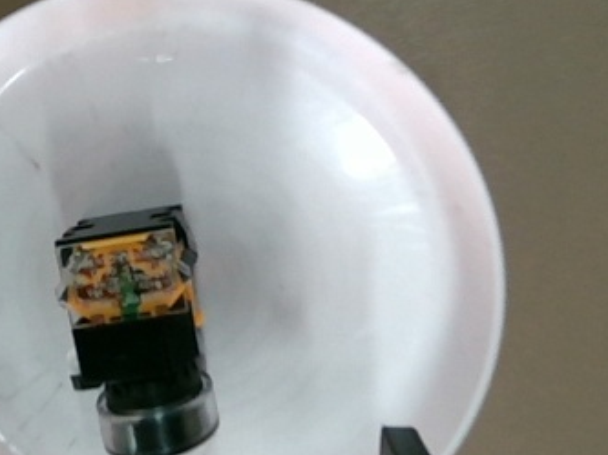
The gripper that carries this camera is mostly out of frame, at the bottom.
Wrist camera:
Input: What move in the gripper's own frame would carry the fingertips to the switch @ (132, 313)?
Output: It's 14 mm left, 21 mm up and 32 mm forward in the gripper's frame.
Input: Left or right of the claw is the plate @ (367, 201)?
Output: Right, I think.
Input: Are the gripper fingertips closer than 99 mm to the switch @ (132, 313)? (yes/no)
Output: Yes
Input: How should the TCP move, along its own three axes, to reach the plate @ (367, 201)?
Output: The hand-frame displacement from the fingertips to the plate @ (367, 201) is 53 mm right, 49 mm up and 50 mm forward.
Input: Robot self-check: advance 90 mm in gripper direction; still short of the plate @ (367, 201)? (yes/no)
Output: No
